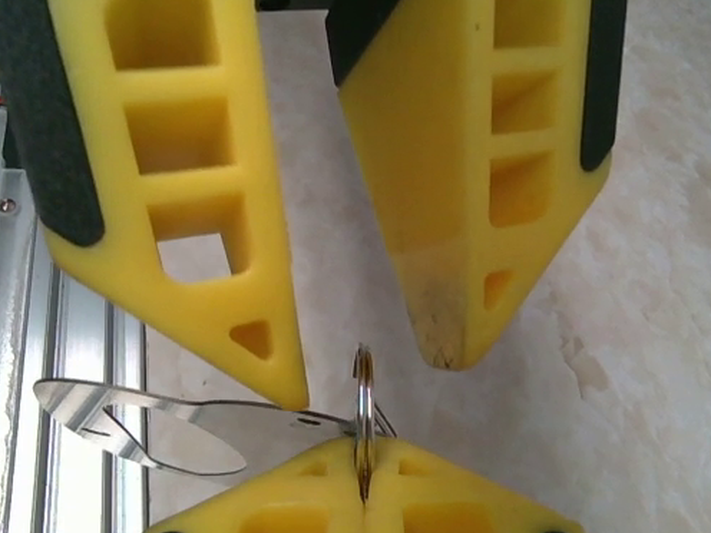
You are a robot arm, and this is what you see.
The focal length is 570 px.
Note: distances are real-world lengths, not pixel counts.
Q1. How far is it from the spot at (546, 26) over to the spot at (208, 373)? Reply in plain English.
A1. The direct distance between the spot at (546, 26) and the spot at (208, 373) works out to 27.8 centimeters.

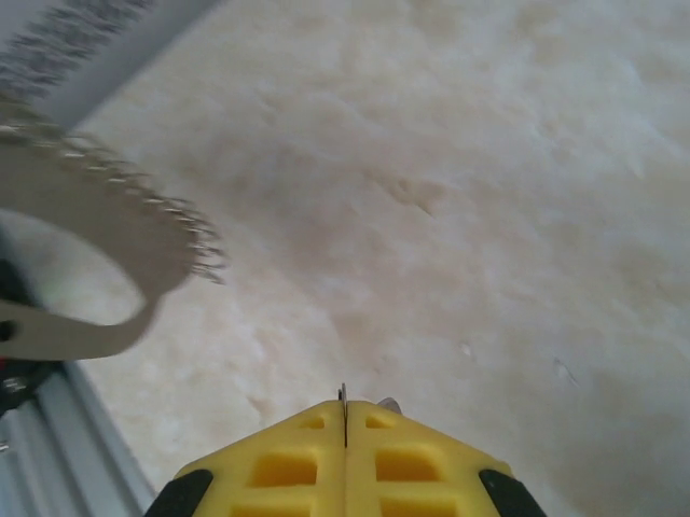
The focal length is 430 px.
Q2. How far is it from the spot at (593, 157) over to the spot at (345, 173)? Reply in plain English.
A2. The direct distance between the spot at (593, 157) and the spot at (345, 173) works out to 18.6 centimeters.

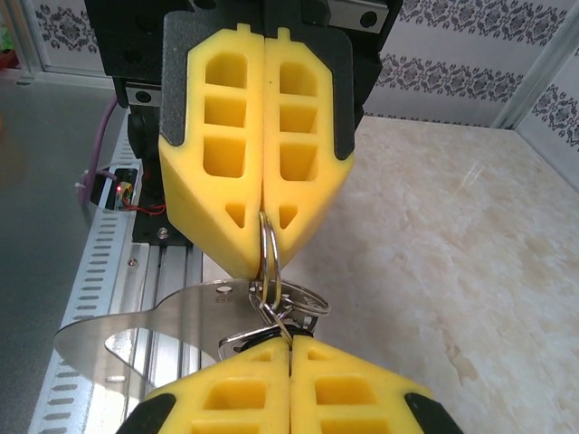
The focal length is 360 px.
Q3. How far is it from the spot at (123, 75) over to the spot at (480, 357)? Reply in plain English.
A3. The direct distance between the spot at (123, 75) and the spot at (480, 357) works out to 43.5 centimeters.

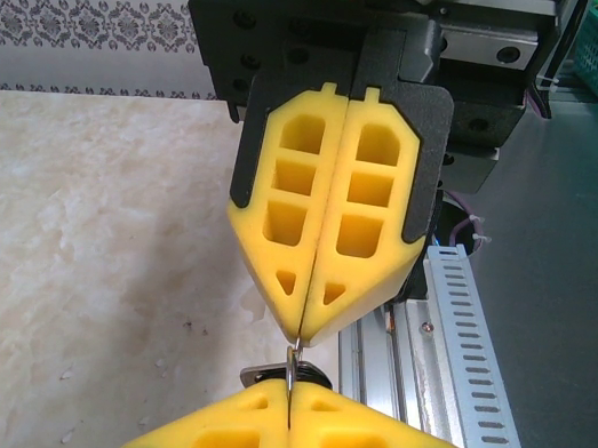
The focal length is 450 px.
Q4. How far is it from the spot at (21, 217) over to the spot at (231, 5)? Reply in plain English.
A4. The direct distance between the spot at (21, 217) and the spot at (231, 5) works out to 44.4 centimeters.

